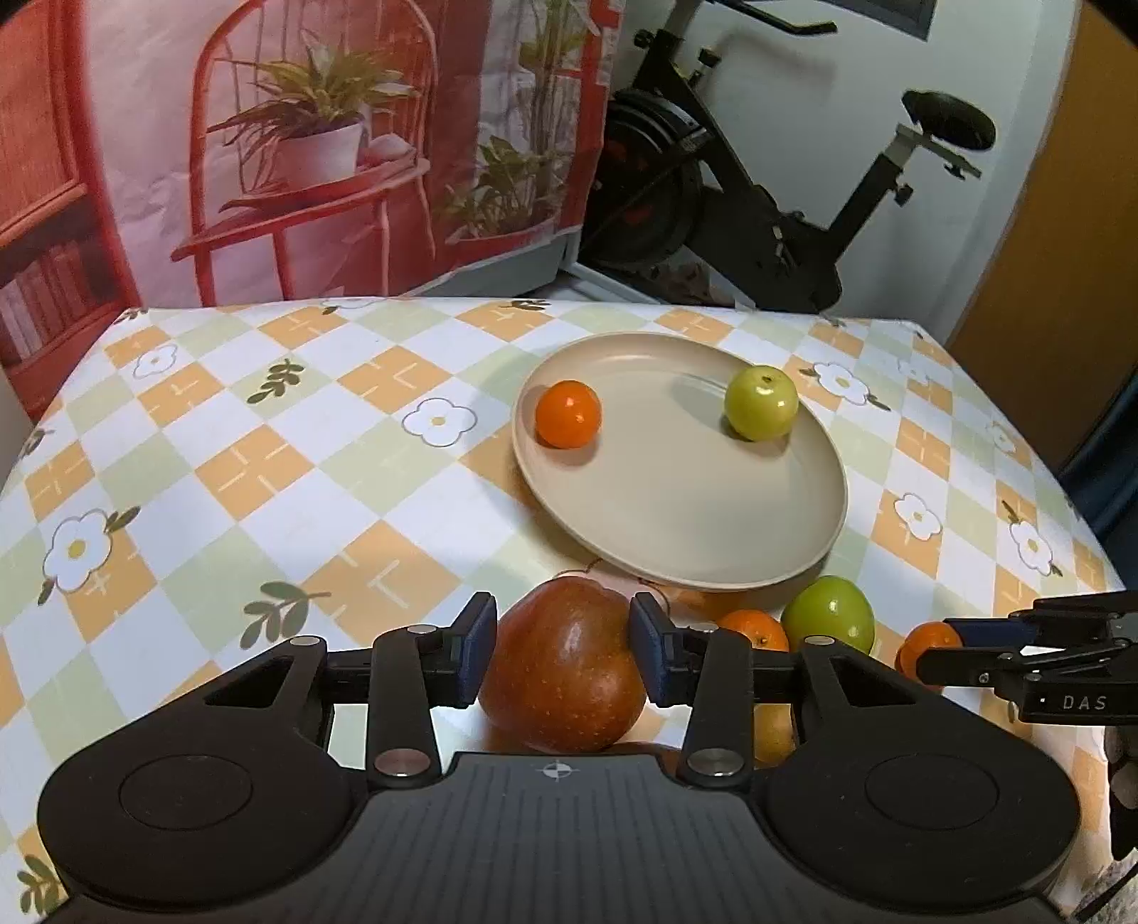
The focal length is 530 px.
Query: Would turning the camera left swing it away from or toward the green fruit at pixel <831, 608>?
Result: Away from.
Query: With image rows numbered from the top starting at zero, is the row number of the orange at pixel <567, 418> larger than that of the exercise bike at pixel <653, 203>?
Result: Yes.
Query: If one person said the green fruit at pixel <831, 608> is left of the orange at pixel <567, 418> and another said the orange at pixel <567, 418> is left of the green fruit at pixel <831, 608>, which claim would be wrong, the first claim or the second claim?
Result: The first claim.
Query: With y pointing up, when moving the mouse from the orange at pixel <567, 418> to the green fruit at pixel <831, 608>, is the vertical offset positive or negative?
Result: Negative.
